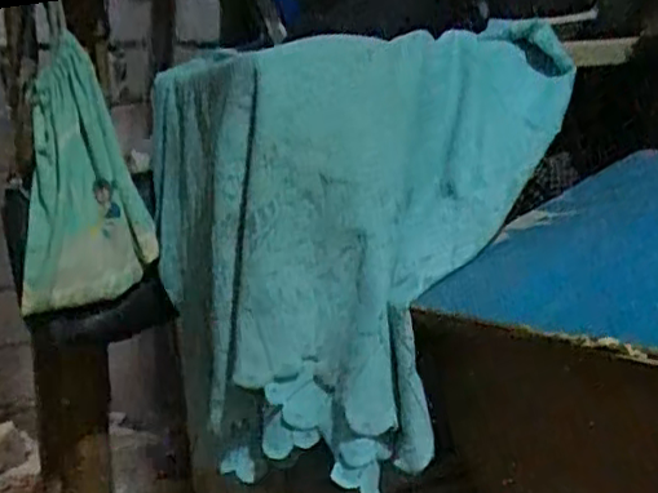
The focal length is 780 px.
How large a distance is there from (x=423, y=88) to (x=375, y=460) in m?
0.37

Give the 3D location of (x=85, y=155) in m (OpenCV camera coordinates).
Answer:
(-0.304, -0.114, 0.963)

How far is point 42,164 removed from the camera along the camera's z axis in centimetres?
95.8

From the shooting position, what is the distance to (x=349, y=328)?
655 millimetres

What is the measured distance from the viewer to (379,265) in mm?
653

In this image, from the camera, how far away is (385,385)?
0.63m

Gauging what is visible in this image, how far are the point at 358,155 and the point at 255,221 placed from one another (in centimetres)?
15.0

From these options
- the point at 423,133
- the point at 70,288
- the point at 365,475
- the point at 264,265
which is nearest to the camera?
the point at 365,475

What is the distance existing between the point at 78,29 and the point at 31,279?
16.15 inches

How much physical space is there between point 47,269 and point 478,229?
1.564 feet

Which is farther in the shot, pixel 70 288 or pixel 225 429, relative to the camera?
pixel 70 288

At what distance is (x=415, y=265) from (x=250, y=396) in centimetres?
19.8

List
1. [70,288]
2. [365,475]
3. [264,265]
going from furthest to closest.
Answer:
[70,288], [264,265], [365,475]

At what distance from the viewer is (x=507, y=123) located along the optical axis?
0.79m

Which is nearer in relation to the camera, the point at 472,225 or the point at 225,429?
the point at 472,225

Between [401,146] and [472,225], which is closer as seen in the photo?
[472,225]

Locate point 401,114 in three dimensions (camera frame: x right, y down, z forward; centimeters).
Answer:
(7.2, -13.3, 77.8)

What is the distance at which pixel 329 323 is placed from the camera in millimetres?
658

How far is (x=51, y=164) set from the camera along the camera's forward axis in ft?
3.11

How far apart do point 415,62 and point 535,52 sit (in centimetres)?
16.5

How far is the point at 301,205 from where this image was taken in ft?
2.18

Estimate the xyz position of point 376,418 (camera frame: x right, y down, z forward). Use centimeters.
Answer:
(3.9, 14.0, 63.1)

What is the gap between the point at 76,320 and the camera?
915 mm
